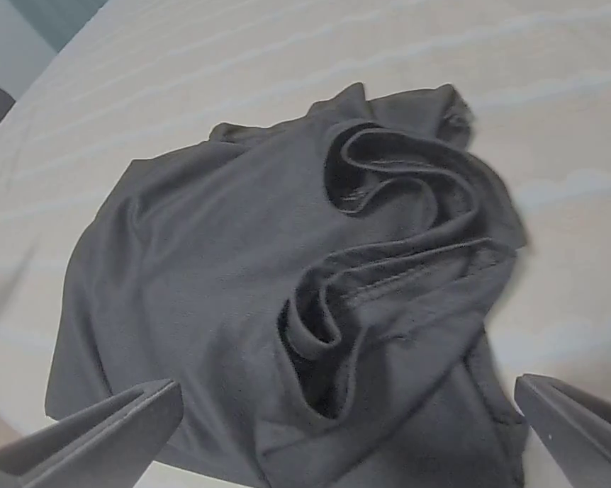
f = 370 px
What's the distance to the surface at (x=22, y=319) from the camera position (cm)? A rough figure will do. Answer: 31cm.
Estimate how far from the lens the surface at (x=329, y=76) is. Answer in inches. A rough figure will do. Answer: 11in.
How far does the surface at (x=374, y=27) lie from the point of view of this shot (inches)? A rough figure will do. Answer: 11in.
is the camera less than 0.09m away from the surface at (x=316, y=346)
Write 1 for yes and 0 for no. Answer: 0
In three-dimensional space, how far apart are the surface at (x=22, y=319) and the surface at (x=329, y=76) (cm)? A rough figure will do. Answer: 37cm.
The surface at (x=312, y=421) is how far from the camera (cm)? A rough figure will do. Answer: 15cm.
